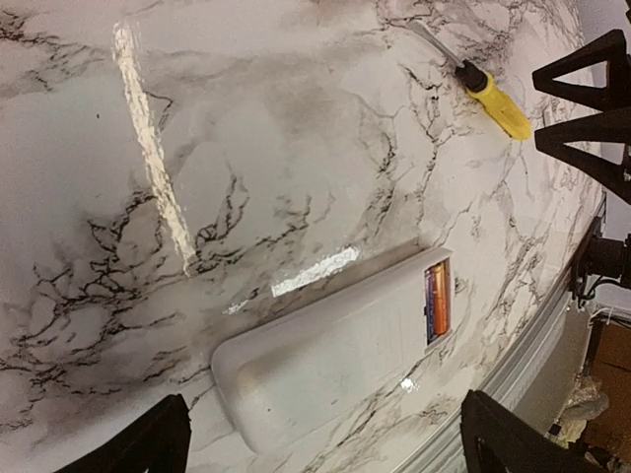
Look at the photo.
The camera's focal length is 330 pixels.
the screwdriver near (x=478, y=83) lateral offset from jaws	0.092 meters right
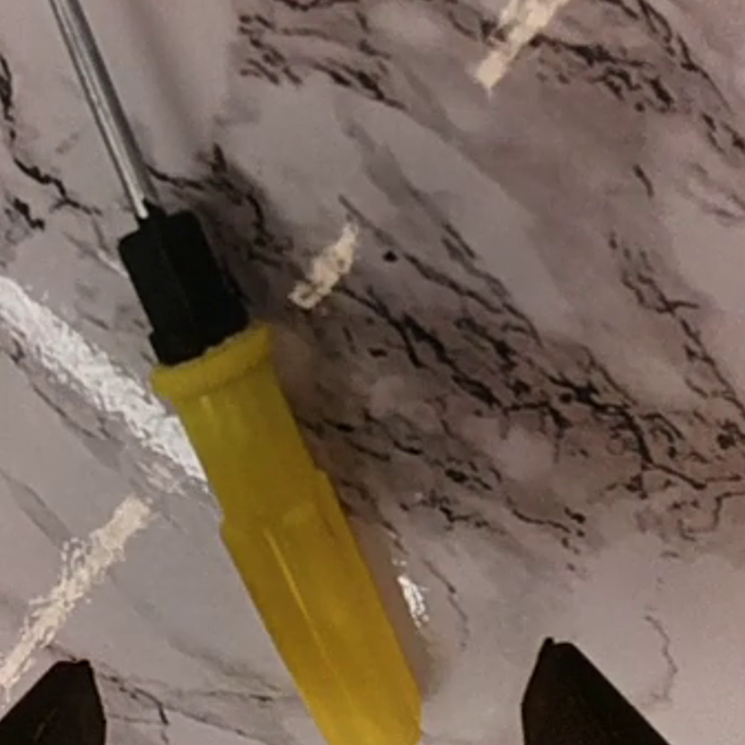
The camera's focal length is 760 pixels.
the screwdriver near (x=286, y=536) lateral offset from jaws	0.004 meters left
